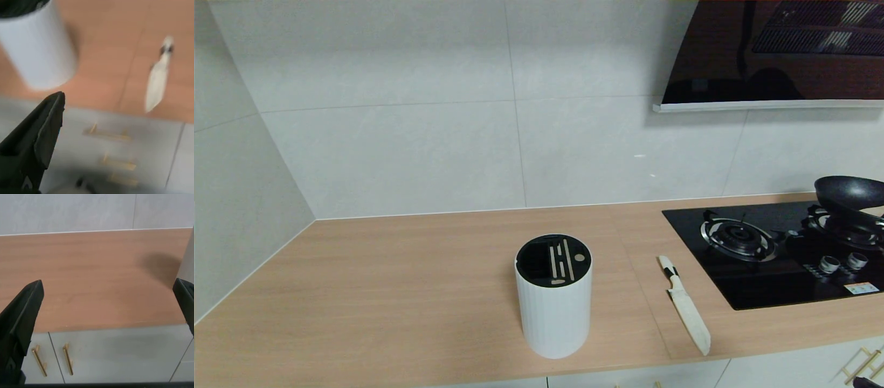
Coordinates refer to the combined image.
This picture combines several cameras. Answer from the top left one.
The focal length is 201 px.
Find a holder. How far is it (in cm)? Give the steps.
Position in the image: (31, 41)
Edge pixels: (5, 52), (64, 24)
Size in the image = sqrt((64 - 5)**2 + (52 - 24)**2) = 65 px
Actual size ~ 14.6 cm
Depth = focal length * actual size / size in the image = 201 * 14.6 / 65 = 45.1 cm
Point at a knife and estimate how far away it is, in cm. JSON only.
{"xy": [158, 83], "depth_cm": 47.1}
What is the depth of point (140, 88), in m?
0.472
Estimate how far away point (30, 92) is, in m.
0.507
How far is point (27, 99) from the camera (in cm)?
50.1
